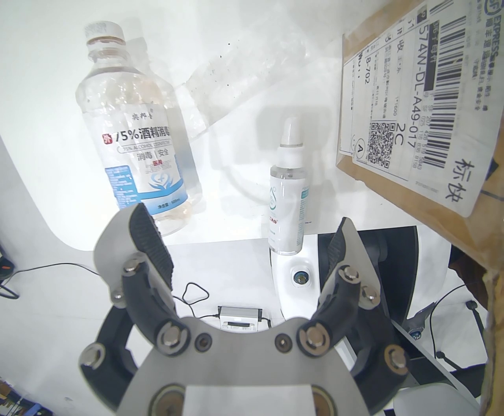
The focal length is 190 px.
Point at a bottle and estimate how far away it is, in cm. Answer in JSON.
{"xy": [119, 101], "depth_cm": 13.6}
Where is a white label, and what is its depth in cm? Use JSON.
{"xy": [132, 138], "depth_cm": 14.5}
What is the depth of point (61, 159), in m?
0.215
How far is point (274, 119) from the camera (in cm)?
18.5
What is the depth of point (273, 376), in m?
0.051
